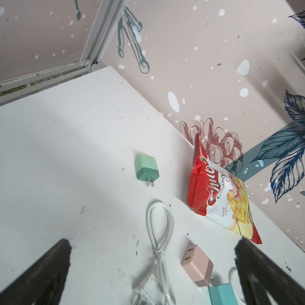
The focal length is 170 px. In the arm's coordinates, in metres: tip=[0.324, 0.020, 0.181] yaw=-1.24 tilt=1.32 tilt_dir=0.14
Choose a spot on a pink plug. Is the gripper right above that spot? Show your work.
Pink plug: pixel (197, 265)
Where the gripper would land: (59, 292)
Error right in the image: about 0.198 m
Error up in the image: about 0.043 m
Image right, in the arm's axes = (cos(yaw), sin(yaw)) = (cos(-1.24), sin(-1.24)) = (0.325, -0.946)
Image up, in the arm's axes = (-sin(yaw), cos(yaw)) = (0.946, 0.325)
Move = error right * image right + error up * image up = 0.198 * (0.325, -0.946) + 0.043 * (0.946, 0.325) = (0.105, -0.173) m
Target = tip + move = (0.324, 0.020) + (0.105, -0.173) = (0.429, -0.153) m
Length of the move = sqrt(0.105^2 + (-0.173)^2) = 0.202 m
Lined up (within 0.02 m)? 0.202 >= 0.02, so no
